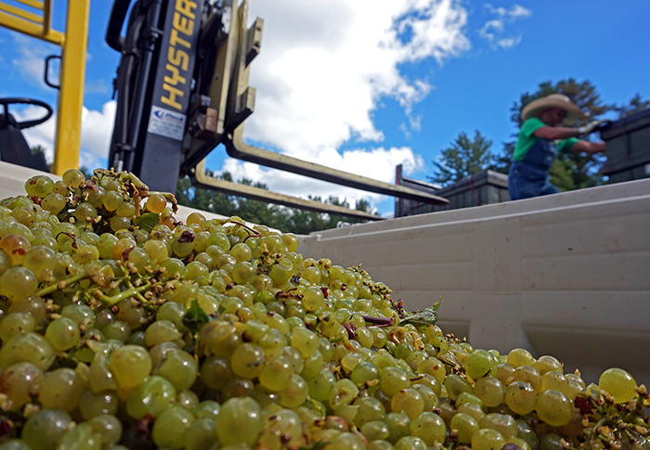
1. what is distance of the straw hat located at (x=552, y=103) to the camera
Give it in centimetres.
295.0 centimetres.
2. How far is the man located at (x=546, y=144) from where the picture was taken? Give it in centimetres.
292.0 centimetres.
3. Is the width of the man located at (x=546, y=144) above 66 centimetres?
No.
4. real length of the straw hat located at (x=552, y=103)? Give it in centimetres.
39.3 centimetres.
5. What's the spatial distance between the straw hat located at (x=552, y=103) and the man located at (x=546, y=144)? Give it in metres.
0.258 metres.
